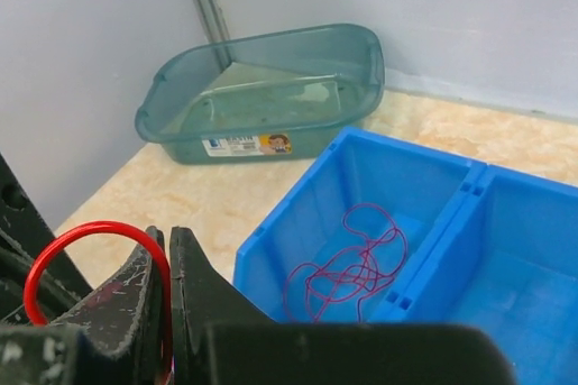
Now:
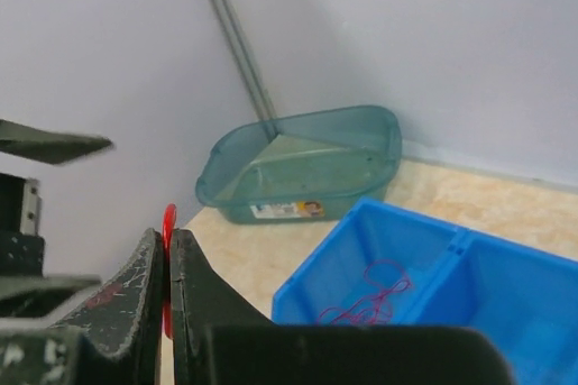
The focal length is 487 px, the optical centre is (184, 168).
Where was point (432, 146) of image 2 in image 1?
[415, 74]
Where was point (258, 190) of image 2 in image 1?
[209, 125]
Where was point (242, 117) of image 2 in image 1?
[191, 37]
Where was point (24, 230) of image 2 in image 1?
moved
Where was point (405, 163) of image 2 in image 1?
[385, 92]
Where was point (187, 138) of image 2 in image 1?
[126, 61]
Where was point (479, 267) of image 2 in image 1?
[494, 212]
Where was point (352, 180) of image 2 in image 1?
[322, 112]
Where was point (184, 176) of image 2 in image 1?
[121, 108]
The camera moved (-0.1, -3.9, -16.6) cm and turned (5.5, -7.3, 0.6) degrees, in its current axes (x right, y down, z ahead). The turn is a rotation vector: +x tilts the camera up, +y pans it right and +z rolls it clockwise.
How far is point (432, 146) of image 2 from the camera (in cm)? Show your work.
In image 1: (415, 74)
Lens distortion: small
Without the rotation = (415, 74) rotated by (-5.5, 7.3, -0.6) degrees = (491, 114)
Disparity in x = 491 - 432 = 59 px
Pixels from centre = 491 - 184 = 307 px
Depth = (focal length * move right - pixels from centre * move ahead) / disparity = (487 * (-0.1) - 307 * (-16.6)) / 59 = (-48.7 - (-5096.2)) / 59 = 5047.5 / 59 = 85.6 cm
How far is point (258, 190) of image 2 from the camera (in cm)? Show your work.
In image 1: (209, 125)
Lens distortion: small
Without the rotation = (209, 125) rotated by (-5.5, 7.3, -0.6) degrees = (272, 171)
Disparity in y = 171 - 190 = -19 px
Pixels from centre = 171 - 168 = 3 px
Depth = (focal length * move down - pixels from centre * move ahead) / disparity = (487 * (-3.9) - 3 * (-16.6)) / (-19) = (-1899.3 - (-49.8)) / (-19) = -1849.5 / (-19) = 97.3 cm
